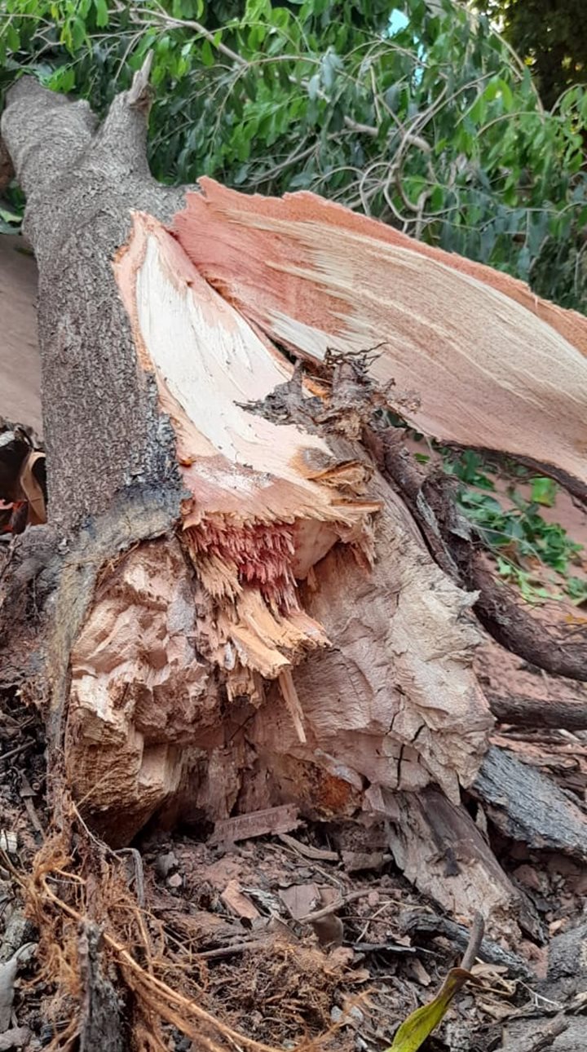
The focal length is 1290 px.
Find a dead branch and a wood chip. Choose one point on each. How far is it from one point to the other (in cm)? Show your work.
Dead branch: at (462, 940), depth ≈ 150.0 cm
Wood chip: at (256, 824), depth ≈ 164.1 cm
Offset across the image ≈ 26.5 cm
Depth offset = 164.1 − 150.0 = 14.1 cm
Straight-line distance = √(offset across the image² + depth offset²) = √(26.5² + 14.1²) = 30.0 cm
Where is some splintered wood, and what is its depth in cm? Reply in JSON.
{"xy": [260, 603], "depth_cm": 154.6}
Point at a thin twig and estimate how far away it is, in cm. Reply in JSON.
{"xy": [333, 906], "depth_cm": 148.8}
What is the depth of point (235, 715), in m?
1.623
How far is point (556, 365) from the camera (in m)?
1.923
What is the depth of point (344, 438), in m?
1.794
